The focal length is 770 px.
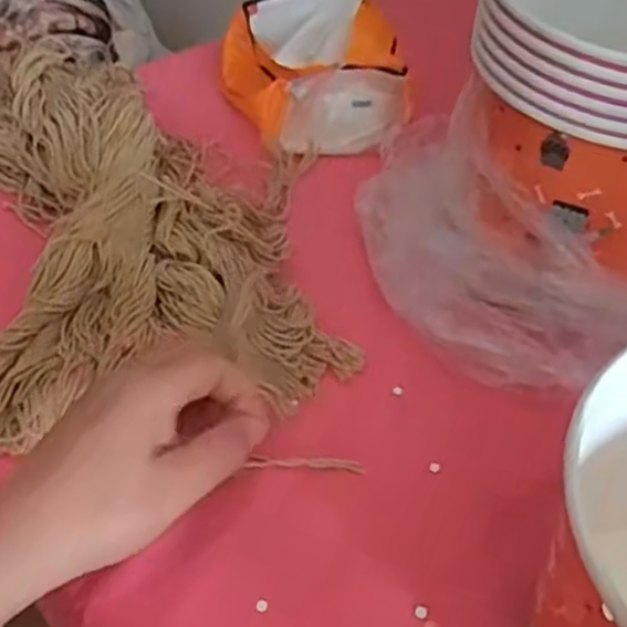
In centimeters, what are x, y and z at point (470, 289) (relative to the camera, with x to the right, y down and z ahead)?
(8.9, -1.4, 44.0)

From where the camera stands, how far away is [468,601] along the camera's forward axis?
0.341m

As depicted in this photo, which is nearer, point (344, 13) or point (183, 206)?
point (183, 206)

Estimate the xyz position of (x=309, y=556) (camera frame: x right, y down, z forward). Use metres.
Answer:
(-0.002, 0.114, 0.355)

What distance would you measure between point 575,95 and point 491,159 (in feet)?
0.212

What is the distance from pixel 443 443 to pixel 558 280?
0.364 feet

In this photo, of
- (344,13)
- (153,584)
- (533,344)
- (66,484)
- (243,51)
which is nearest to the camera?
(66,484)

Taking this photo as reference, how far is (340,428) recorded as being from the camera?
40.6 cm

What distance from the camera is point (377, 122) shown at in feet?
1.905

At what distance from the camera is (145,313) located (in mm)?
414

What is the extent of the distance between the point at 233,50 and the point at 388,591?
17.66 inches

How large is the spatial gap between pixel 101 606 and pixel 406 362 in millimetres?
204

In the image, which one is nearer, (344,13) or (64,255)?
(64,255)

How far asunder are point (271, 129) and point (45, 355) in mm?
253

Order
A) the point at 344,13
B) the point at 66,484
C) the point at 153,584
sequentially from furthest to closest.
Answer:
the point at 344,13
the point at 153,584
the point at 66,484

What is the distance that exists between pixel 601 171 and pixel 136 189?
0.860 feet

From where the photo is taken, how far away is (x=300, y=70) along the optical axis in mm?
572

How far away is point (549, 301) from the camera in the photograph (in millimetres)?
423

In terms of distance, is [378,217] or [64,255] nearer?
[64,255]

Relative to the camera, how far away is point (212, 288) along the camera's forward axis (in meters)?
0.420

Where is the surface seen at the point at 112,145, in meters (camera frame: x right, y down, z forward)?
(-0.128, -0.107, 0.494)

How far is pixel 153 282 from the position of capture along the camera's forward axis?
0.418 metres

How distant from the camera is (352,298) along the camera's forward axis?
0.469m
